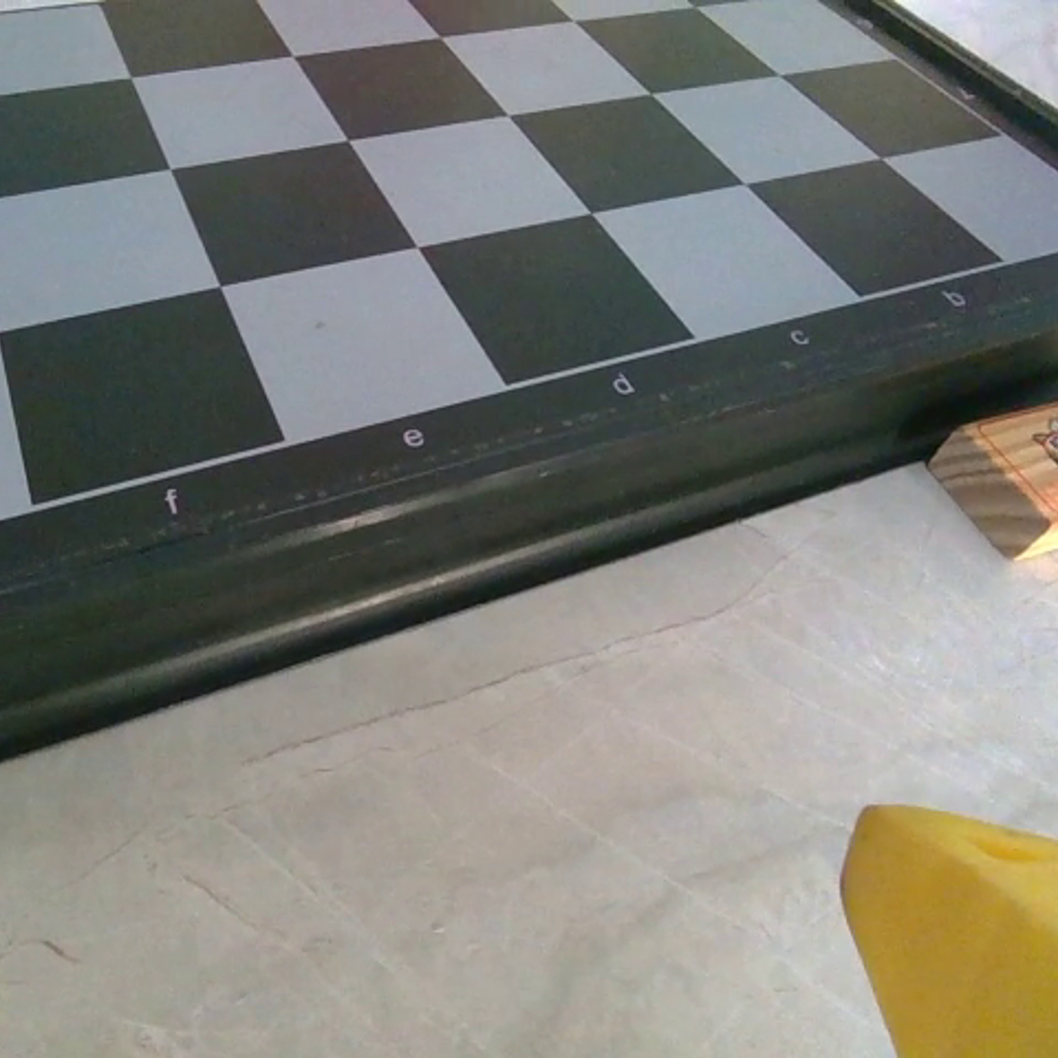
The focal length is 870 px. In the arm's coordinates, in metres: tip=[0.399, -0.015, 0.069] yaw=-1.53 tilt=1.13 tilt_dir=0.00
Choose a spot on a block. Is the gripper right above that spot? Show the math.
Block: at (1043, 466)
Where the gripper would land: (380, 968)
Gap right in the image ≈ 0.140 m
Gap up in the image ≈ 0.094 m
Image right, in the arm's axes = (cos(yaw), sin(yaw)) = (cos(-1.53), sin(-1.53)) = (0.041, -0.999)
Image up, in the arm's axes = (-sin(yaw), cos(yaw)) = (0.999, 0.041)
Move = gap right × image right + gap up × image up = 0.140 × (0.041, -0.999) + 0.094 × (0.999, 0.041) = (0.100, -0.136) m
Goal = tip + move = (0.399, -0.015) + (0.100, -0.136) = (0.499, -0.151) m
Distance to move = √(0.100² + (-0.136)²) = 0.169 m
Lined up (within 0.02 m)? 0.169 ≥ 0.02, so no
